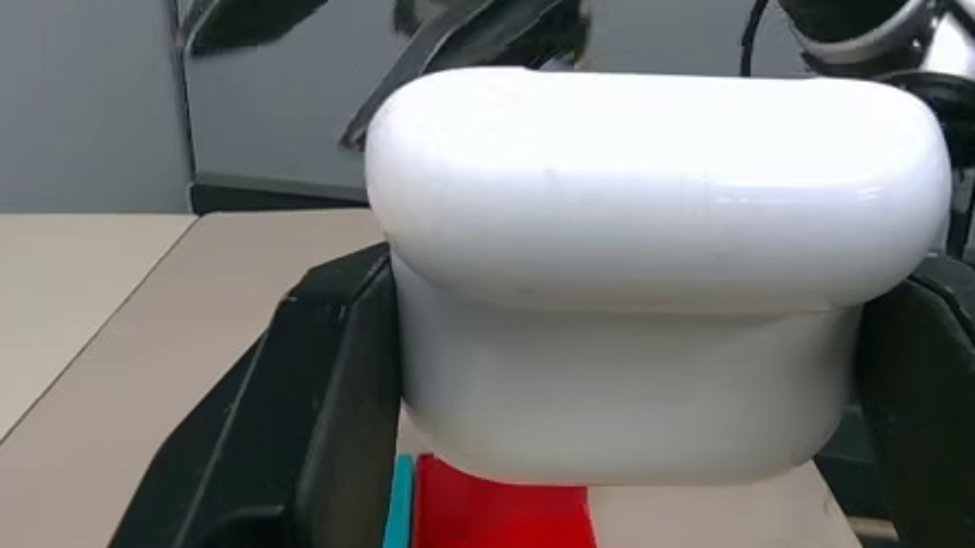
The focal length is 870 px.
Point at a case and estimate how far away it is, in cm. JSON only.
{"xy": [663, 265], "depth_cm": 7.5}
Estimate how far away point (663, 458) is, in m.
0.090
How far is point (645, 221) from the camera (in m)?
0.073
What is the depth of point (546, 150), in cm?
7.4
